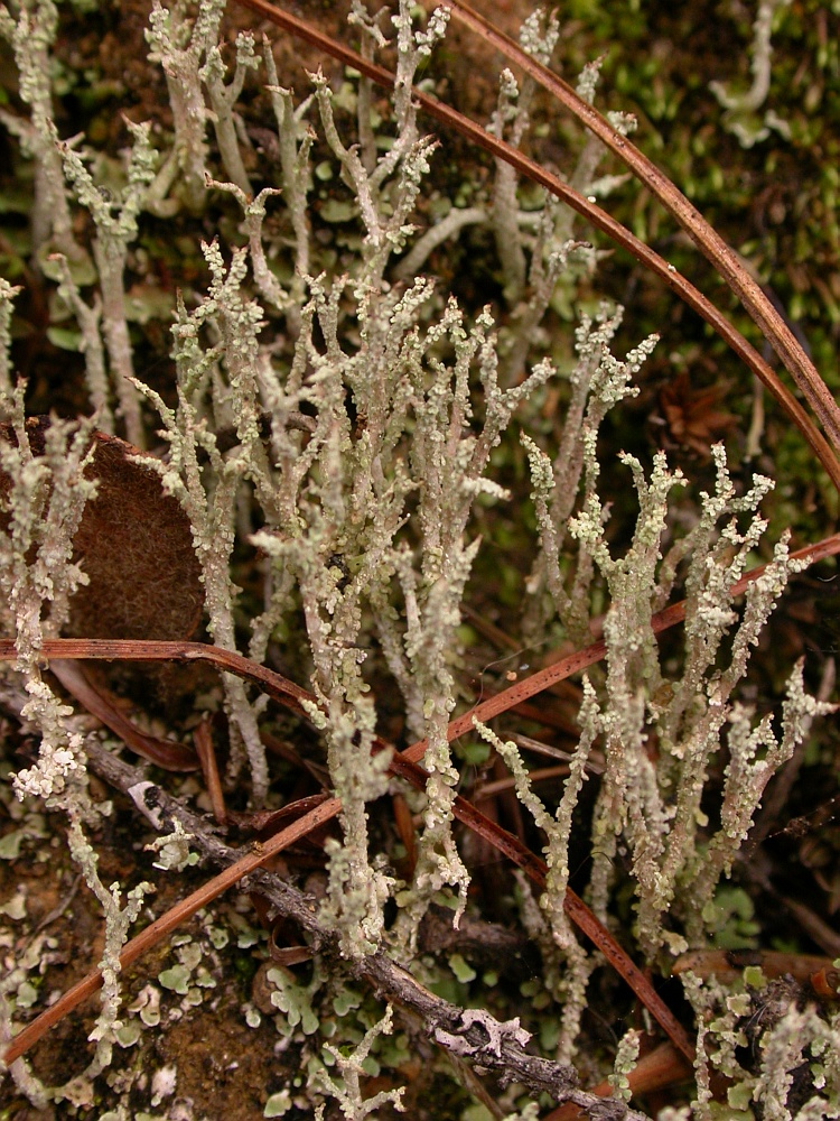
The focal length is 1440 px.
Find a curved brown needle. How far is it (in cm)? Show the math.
Pixel: (121, 722)
Edges: (49, 664), (193, 770)
Size in pixels = sqrt((193 - 49)**2 + (770 - 664)**2) = 179 px
Physical size ~ 1.5 cm
Distance from the camera = focal length * physical size / size in pixels = 1440 * 1.5 / 179 = 12.1 cm
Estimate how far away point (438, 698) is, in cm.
10.7
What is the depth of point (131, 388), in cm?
12.9
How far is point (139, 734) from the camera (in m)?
0.121
